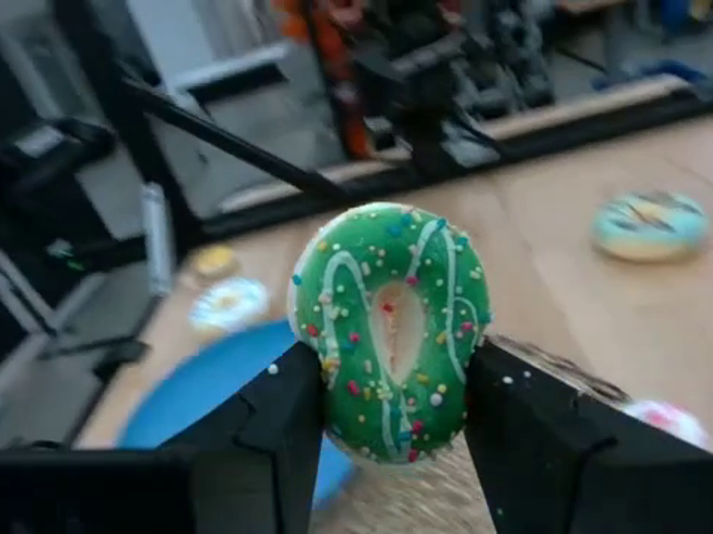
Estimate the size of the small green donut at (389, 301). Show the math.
Physical size ≈ 4.8 cm
Opposite edges: (356, 208), (439, 447)
Size in the image = √((439 − 356)² + (447 − 208)²) = 253 px
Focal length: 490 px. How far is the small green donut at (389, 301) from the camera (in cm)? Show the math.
Depth = focal length × physical size / size in the image = 490 × 4.8 / 253 = 9.3 cm
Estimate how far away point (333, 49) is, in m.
2.374
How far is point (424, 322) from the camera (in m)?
0.091
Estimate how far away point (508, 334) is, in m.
0.372
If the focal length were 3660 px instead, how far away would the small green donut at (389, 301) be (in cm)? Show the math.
Depth = focal length × physical size / size in the image = 3660 × 4.8 / 253 = 69.4 cm
